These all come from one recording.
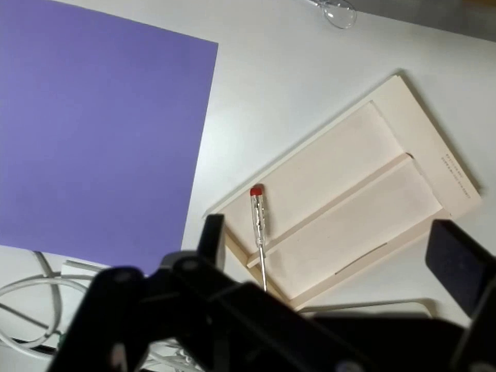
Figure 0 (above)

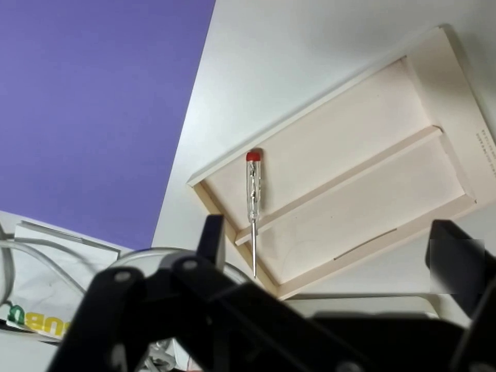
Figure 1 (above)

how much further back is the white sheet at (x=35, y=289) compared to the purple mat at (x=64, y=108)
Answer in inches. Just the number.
3.4
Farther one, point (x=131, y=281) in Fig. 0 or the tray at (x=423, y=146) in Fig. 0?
tray at (x=423, y=146) in Fig. 0
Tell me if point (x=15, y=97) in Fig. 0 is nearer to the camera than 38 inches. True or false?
True.
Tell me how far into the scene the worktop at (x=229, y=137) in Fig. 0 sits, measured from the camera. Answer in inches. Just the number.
18.6
